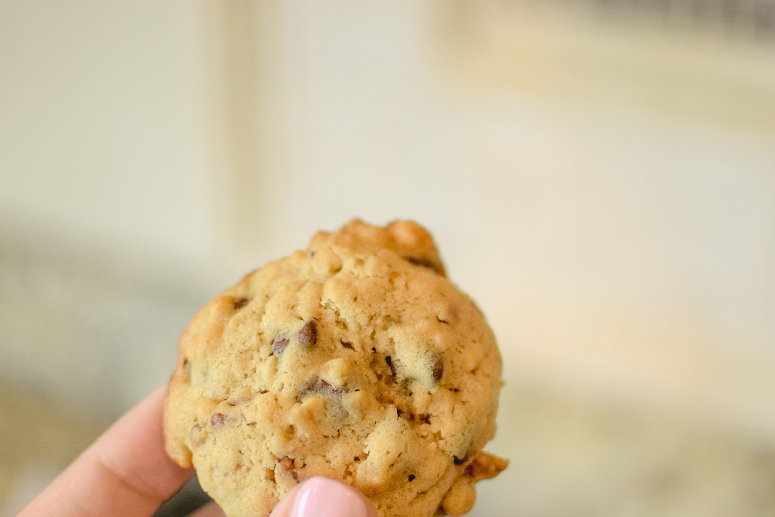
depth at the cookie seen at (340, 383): 175 millimeters
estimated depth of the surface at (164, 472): 225 millimeters
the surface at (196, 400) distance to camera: 187 millimeters
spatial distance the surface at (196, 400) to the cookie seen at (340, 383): 29 millimeters
